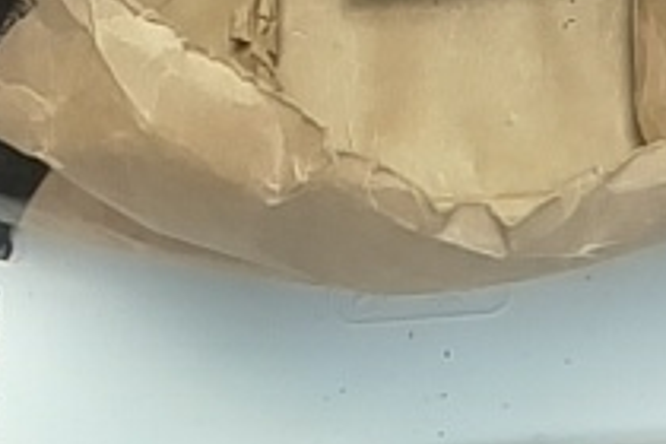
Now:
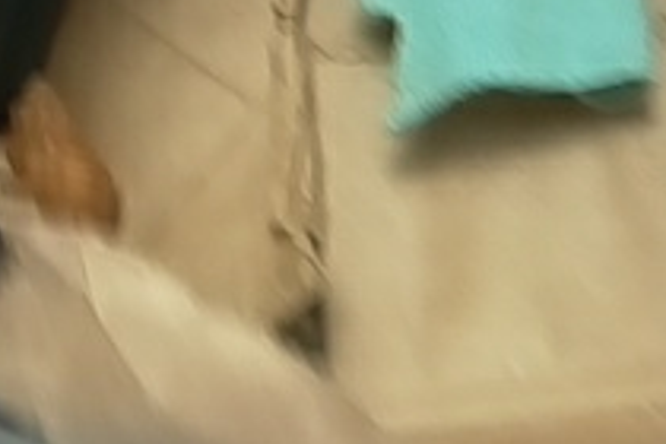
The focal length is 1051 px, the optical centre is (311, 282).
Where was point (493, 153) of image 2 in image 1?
out of view
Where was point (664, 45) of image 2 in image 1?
out of view
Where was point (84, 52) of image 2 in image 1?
out of view
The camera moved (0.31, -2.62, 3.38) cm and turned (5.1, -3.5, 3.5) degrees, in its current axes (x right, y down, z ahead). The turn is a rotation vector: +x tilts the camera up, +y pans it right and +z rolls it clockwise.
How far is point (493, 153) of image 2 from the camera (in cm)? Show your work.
In image 1: out of view, so can't triangulate
Depth by eye ~ 27.0 cm
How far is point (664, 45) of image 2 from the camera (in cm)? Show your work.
In image 1: out of view, so can't triangulate
Depth by eye ~ 26.9 cm
